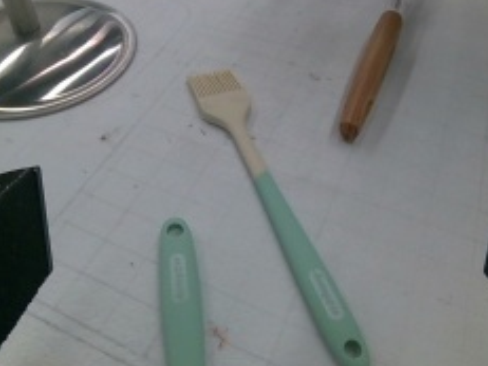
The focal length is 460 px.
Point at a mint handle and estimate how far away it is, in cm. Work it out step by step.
Location: (182, 314)
Edges: (161, 317), (203, 315)
Size in pixels = sqrt((203 - 161)**2 + (317 - 315)**2) = 42 px
True size ~ 1.8 cm
Depth = focal length * true size / size in pixels = 460 * 1.8 / 42 = 19.7 cm
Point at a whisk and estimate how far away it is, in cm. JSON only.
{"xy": [379, 56], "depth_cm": 29.7}
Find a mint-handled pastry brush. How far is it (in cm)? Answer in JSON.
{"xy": [271, 193], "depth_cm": 24.1}
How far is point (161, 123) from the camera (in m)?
0.28
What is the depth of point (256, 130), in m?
0.28
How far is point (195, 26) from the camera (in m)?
0.36
